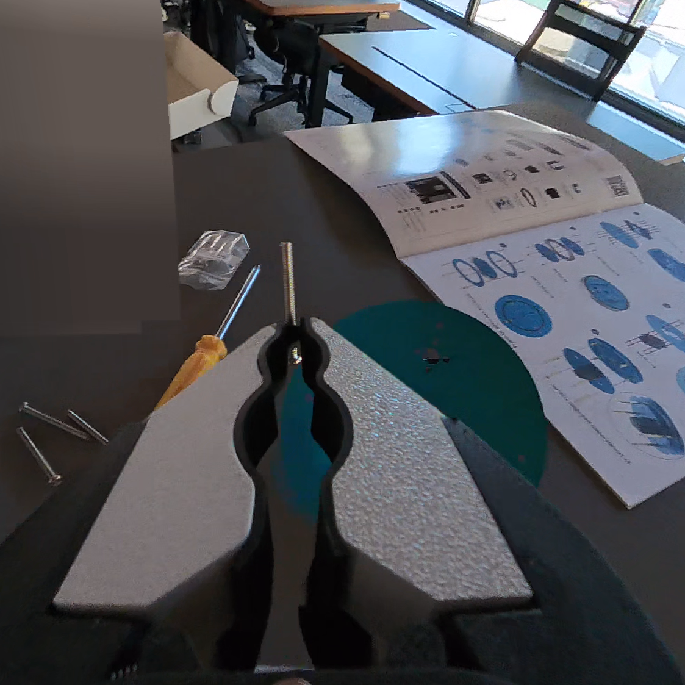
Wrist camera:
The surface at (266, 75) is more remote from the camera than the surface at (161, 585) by 359.6 cm.
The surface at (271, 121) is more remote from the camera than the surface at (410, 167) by 274.5 cm.
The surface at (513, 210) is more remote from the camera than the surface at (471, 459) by 34.2 cm.
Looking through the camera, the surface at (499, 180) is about 44.6 cm away.
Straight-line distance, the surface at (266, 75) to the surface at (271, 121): 72.0 cm.
